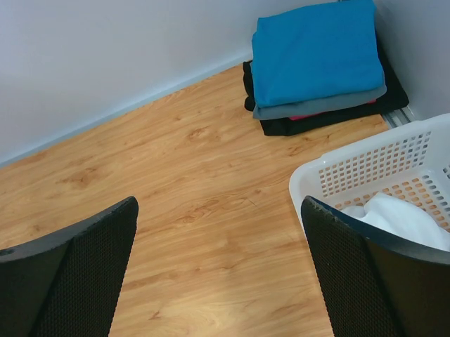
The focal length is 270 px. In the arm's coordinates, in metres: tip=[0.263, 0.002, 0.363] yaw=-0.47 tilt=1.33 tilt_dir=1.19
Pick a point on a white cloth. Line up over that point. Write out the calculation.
White cloth: pixel (391, 214)
Where the gripper would land: (290, 268)
Error right in the image ≈ 0.150 m
Error up in the image ≈ 0.057 m
Image right, in the arm's axes = (cos(yaw), sin(yaw)) = (cos(-0.47), sin(-0.47)) = (0.892, -0.453)
Image up, in the arm's axes = (-sin(yaw), cos(yaw)) = (0.453, 0.892)
Move = error right × image right + error up × image up = 0.150 × (0.892, -0.453) + 0.057 × (0.453, 0.892) = (0.160, -0.017) m
New position = tip + move = (0.263, 0.002) + (0.160, -0.017) = (0.423, -0.015) m
Distance to move = √(0.160² + (-0.017)²) = 0.161 m
Lined up to begin with (within 0.02 m)? 0.161 ≥ 0.02, so no
